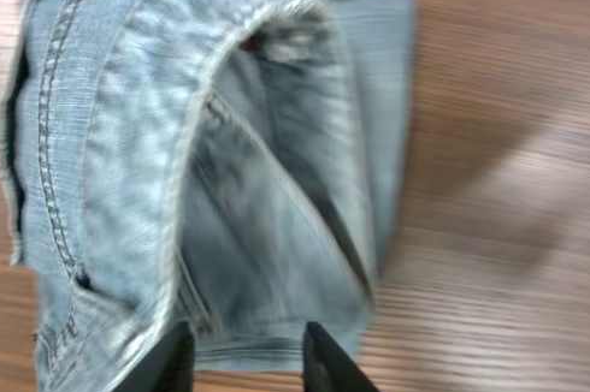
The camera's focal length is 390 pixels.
Compute the x-y correction (end-effector frame, no approach) needed to point the gripper at the denim at (x=254, y=101). Use cm.
Right by 0 cm / up by 2 cm
How much approach distance remains between the fingertips and the denim at (x=254, y=101), in cm?
18 cm
